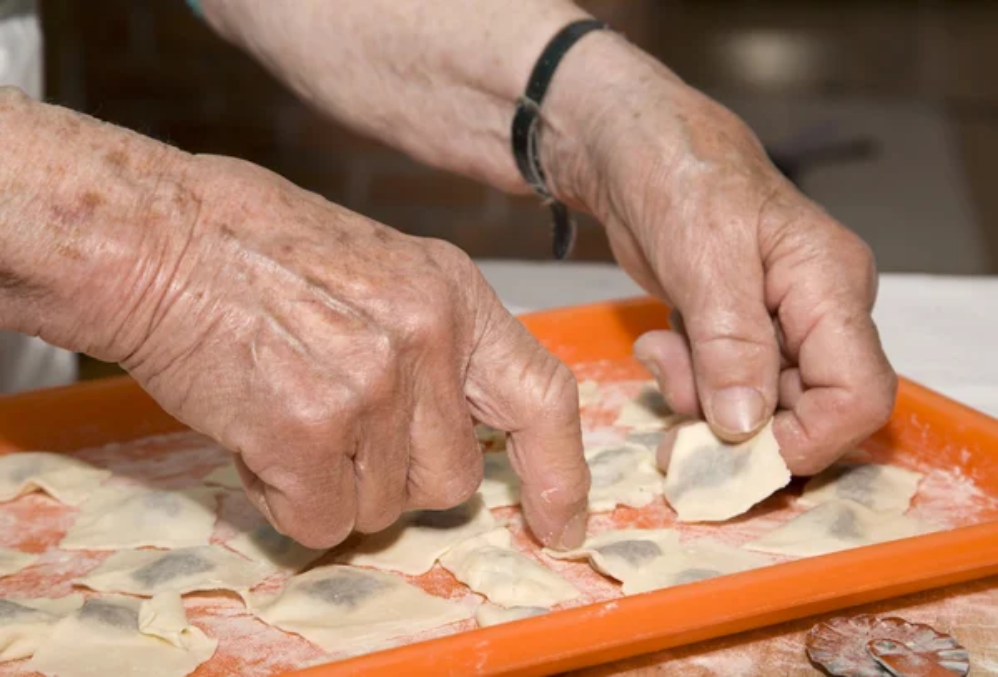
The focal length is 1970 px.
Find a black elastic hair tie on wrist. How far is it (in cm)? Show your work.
Position in the image: (533, 125)
Endpoints: (554, 256), (559, 30)
Size in pixels = √((559 - 554)² + (256 - 30)²) = 226 px
Physical size ≈ 6.5 cm
Distance = focal length × physical size / size in pixels = 1970 × 6.5 / 226 = 56.7 cm
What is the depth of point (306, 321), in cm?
41.1
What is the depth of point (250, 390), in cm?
41.2
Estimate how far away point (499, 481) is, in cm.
49.6
